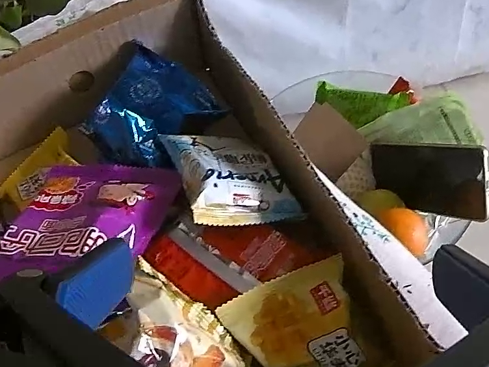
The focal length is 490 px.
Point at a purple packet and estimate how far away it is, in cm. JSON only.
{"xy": [88, 204], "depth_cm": 22.9}
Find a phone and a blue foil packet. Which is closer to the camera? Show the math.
Phone: pixel (432, 177), depth: about 47.9 cm
Blue foil packet: pixel (153, 98), depth: about 28.0 cm
Comparison: 28.0 < 47.9
Answer: blue foil packet
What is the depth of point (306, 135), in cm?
52.4
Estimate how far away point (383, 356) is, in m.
0.21
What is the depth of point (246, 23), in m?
0.57
